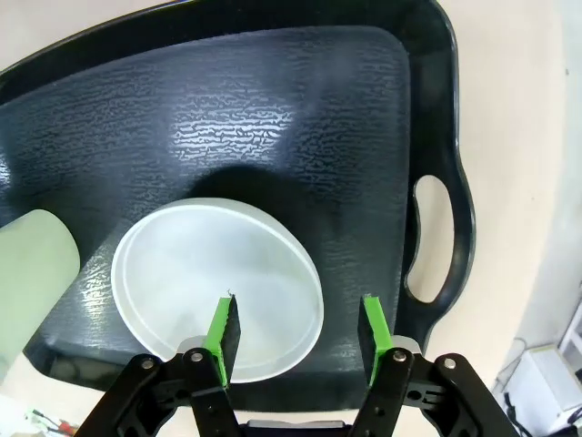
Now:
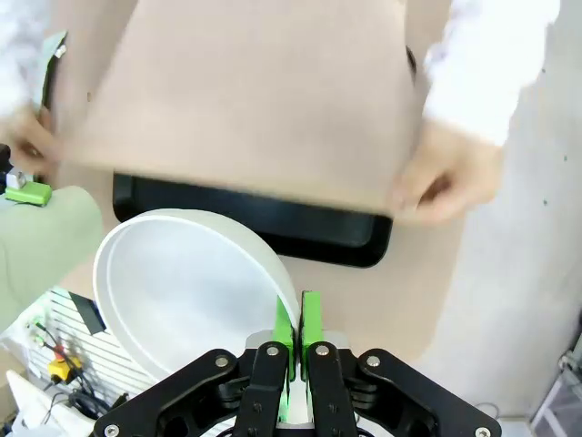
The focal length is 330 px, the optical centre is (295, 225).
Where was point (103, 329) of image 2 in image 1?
hidden
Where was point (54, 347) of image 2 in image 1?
[58, 429]
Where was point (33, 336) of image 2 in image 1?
[35, 423]
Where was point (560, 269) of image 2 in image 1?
[575, 192]
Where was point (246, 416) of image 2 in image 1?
on the gripper
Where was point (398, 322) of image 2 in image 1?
hidden
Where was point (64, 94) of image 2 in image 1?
out of view
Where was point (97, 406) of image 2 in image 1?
out of view
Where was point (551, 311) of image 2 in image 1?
[569, 238]
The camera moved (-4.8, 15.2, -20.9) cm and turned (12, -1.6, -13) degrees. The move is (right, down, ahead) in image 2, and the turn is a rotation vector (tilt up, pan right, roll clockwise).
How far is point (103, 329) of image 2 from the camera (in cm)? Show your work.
In image 1: hidden, so can't triangulate
Estimated depth ≈ 69.1 cm
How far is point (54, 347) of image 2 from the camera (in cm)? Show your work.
In image 1: (58, 429)
Lens distortion: too large to triangulate
Estimated depth ≈ 69.6 cm
